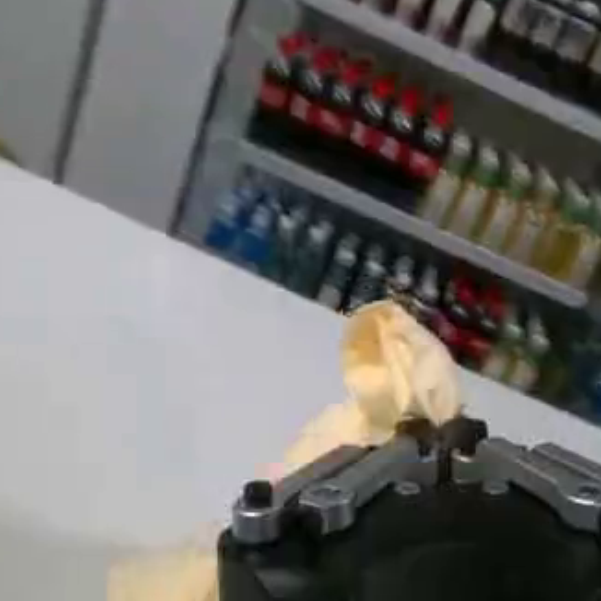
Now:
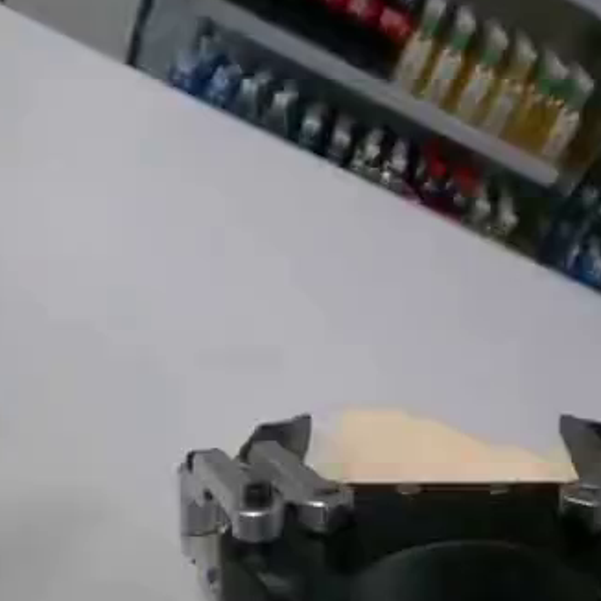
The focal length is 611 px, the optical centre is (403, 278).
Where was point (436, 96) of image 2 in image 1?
[463, 228]
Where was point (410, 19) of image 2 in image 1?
[436, 158]
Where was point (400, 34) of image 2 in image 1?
[428, 172]
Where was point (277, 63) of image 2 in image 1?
[312, 201]
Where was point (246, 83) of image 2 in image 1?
[283, 220]
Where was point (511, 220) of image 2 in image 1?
[542, 343]
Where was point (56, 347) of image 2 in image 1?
[108, 547]
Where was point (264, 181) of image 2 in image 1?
[300, 346]
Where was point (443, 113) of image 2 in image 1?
[470, 243]
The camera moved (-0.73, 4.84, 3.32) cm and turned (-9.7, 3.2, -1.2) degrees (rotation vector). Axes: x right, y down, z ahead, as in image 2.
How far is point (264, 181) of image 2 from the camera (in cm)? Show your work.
In image 1: (300, 346)
Lens distortion: small
Without the rotation = (300, 346) rotated by (9.7, -3.2, 1.2) degrees = (265, 240)
Disparity in y = 240 - 181 = 59 px
Pixels from centre = 240 - 278 = -38 px
Depth = (focal length * move down - pixels from centre * move ahead) / disparity = (611 * 4.84 - (-38) * 3.32) / 59 = (2957.24 - (-126.16)) / 59 = 3083.4 / 59 = 52.3 cm
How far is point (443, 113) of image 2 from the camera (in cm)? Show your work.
In image 1: (470, 243)
Lens distortion: small
Without the rotation = (470, 243) rotated by (9.7, -3.2, 1.2) degrees = (439, 139)
Disparity in y = 139 - 113 = 26 px
Pixels from centre = 139 - 278 = -139 px
Depth = (focal length * move down - pixels from centre * move ahead) / disparity = (611 * 4.84 - (-139) * 3.32) / 26 = (2957.24 - (-461.48)) / 26 = 3418.72 / 26 = 131.5 cm
